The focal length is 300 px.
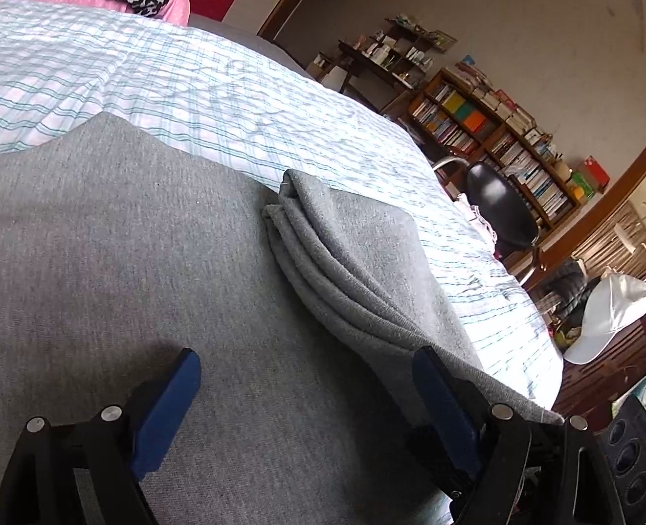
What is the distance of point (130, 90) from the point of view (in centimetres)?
25.0

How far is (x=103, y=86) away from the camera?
0.227 m

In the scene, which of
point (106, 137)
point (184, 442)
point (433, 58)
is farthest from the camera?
point (433, 58)

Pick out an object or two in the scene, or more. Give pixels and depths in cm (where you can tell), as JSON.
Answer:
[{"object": "pants", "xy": [340, 263], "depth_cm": 16.4}, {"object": "bookshelf", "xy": [482, 131], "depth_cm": 198.9}, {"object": "black chair", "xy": [501, 210], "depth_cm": 112.5}, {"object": "pale plaid sheet", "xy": [164, 87], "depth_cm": 30.0}, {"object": "white cap", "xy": [614, 312]}]

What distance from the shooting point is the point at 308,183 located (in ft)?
0.653

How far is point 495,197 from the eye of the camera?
1.128 metres

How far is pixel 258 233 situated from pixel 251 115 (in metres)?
0.269

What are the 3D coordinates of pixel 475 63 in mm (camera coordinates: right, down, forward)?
(1413, -1803, 2035)

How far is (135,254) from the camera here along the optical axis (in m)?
0.132

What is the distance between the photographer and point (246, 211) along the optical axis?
0.203 metres

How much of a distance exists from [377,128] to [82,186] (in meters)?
0.715

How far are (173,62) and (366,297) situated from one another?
47.3 cm

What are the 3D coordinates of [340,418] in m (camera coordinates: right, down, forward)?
(0.010, 0.080, 0.140)

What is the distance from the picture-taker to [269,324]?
0.511 ft

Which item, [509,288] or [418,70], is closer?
[509,288]

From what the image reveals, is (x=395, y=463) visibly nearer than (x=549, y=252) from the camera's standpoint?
Yes

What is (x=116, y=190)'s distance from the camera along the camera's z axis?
0.477 feet

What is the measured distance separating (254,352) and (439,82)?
2.891m
